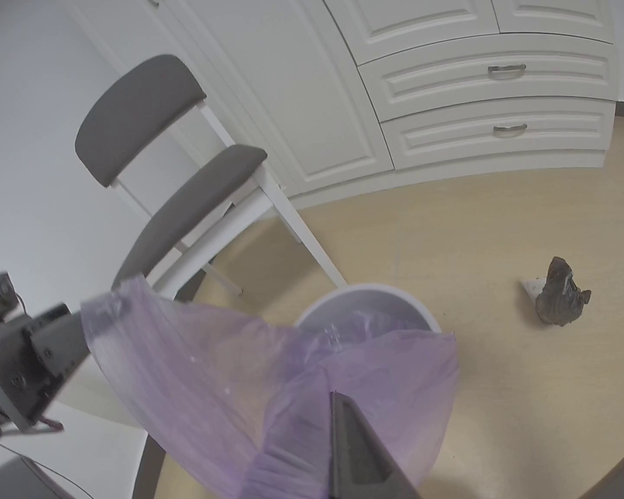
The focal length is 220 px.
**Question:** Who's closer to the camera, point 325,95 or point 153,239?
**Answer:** Going with point 153,239.

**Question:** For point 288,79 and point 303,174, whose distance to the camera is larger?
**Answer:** It would be point 303,174.

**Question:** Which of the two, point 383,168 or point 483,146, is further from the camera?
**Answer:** The more distant is point 383,168.

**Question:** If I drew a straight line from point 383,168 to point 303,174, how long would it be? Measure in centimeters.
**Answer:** The distance is about 31.3 cm.

